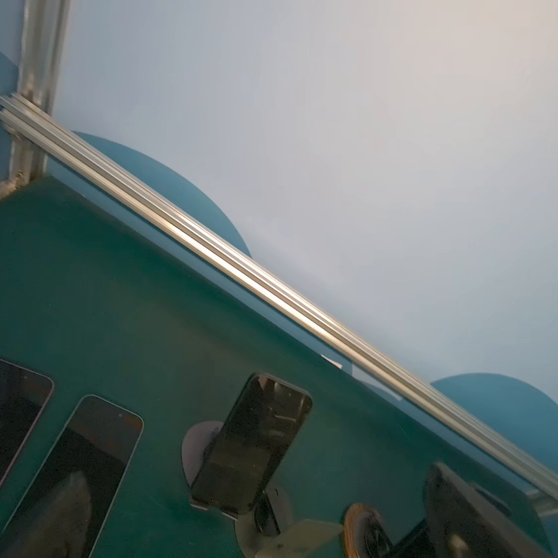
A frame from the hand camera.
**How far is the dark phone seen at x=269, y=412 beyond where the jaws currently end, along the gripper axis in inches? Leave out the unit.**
6.9

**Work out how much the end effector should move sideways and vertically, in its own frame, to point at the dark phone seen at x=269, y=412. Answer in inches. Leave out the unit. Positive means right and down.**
0.7, 5.9

